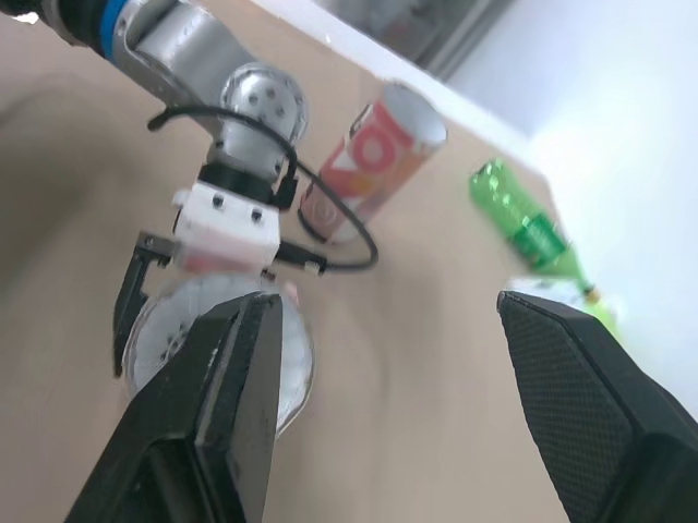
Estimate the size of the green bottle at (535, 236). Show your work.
True size ≈ 23.5 cm
Edge pixels: (478, 170), (588, 296)
Apparent size = √((588 - 478)² + (296 - 170)²) = 167 px
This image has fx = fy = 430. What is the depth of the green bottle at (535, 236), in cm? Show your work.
Depth = focal length · true size / apparent size = 430 · 23.5 / 167 = 60.5 cm
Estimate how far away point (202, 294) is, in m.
0.166
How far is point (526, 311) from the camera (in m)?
0.090
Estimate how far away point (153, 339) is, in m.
0.153
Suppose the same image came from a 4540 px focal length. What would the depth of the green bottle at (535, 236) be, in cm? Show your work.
Depth = focal length · true size / apparent size = 4540 · 23.5 / 167 = 638.9 cm
